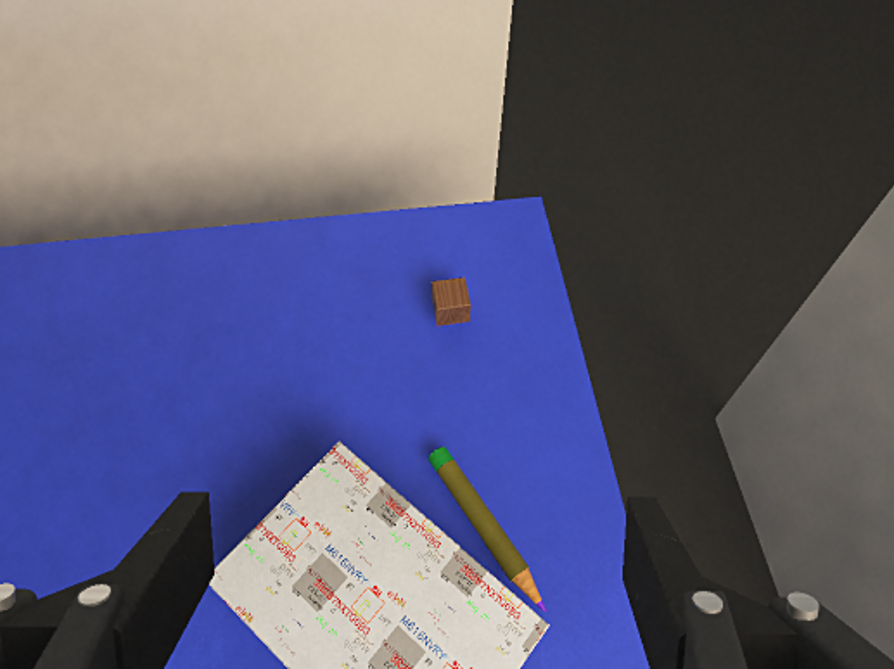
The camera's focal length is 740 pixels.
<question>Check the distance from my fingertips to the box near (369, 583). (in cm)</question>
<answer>26.0</answer>
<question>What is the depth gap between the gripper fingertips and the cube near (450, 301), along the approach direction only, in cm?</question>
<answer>36.7</answer>
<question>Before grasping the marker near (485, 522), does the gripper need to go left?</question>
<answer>No.</answer>
